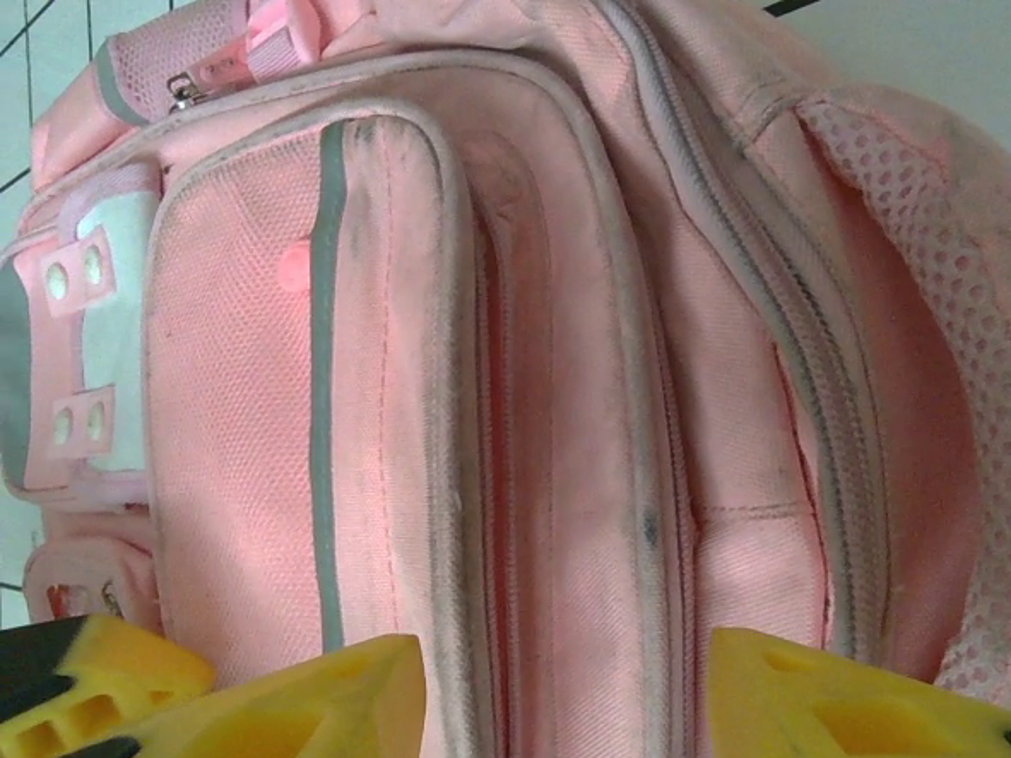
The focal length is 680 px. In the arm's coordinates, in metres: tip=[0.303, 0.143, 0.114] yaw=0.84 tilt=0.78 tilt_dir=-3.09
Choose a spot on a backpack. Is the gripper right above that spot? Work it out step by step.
Backpack: pixel (556, 341)
Going straight down, the gripper lands at: (668, 618)
Offset right in the picture ≈ -0.023 m
Offset up in the picture ≈ 0.052 m
Picture right, in the arm's axes = (cos(yaw), sin(yaw)) = (cos(0.84), sin(0.84)) = (0.667, 0.745)
Picture up, in the arm's axes = (-sin(yaw), cos(yaw)) = (-0.745, 0.667)
Move = offset right · picture right + offset up · picture up = -0.023 · (0.667, 0.745) + 0.052 · (-0.745, 0.667) = (-0.054, 0.018) m
Target = tip + move = (0.303, 0.143) + (-0.054, 0.018) = (0.249, 0.161) m
Length of the move = √((-0.054)² + 0.018²) = 0.057 m
Lined up (within 0.02 m)? 0.057 ≥ 0.02, so no
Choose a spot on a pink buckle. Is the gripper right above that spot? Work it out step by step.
Pink buckle: pixel (77, 272)
Going straight down, the gripper lands at: (668, 618)
Offset right in the picture ≈ -0.239 m
Offset up in the picture ≈ 0.103 m
Picture right, in the arm's axes = (cos(yaw), sin(yaw)) = (cos(0.84), sin(0.84)) = (0.667, 0.745)
Picture up, in the arm's axes = (-sin(yaw), cos(yaw)) = (-0.745, 0.667)
Move = offset right · picture right + offset up · picture up = -0.239 · (0.667, 0.745) + 0.103 · (-0.745, 0.667) = (-0.236, -0.109) m
Target = tip + move = (0.303, 0.143) + (-0.236, -0.109) = (0.067, 0.034) m
Length of the move = √((-0.236)² + (-0.109)²) = 0.260 m
Lined up (within 0.02 m)? 0.260 ≥ 0.02, so no
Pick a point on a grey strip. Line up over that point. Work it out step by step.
Grey strip: pixel (332, 163)
Going straight down, the gripper lands at: (668, 618)
Offset right in the picture ≈ -0.092 m
Offset up in the picture ≈ 0.107 m
Picture right, in the arm's axes = (cos(yaw), sin(yaw)) = (cos(0.84), sin(0.84)) = (0.667, 0.745)
Picture up, in the arm's axes = (-sin(yaw), cos(yaw)) = (-0.745, 0.667)
Move = offset right · picture right + offset up · picture up = -0.092 · (0.667, 0.745) + 0.107 · (-0.745, 0.667) = (-0.141, 0.003) m
Target = tip + move = (0.303, 0.143) + (-0.141, 0.003) = (0.162, 0.146) m
Length of the move = √((-0.141)² + 0.003²) = 0.141 m
Lined up before moving (within 0.02 m)? 0.141 ≥ 0.02, so no
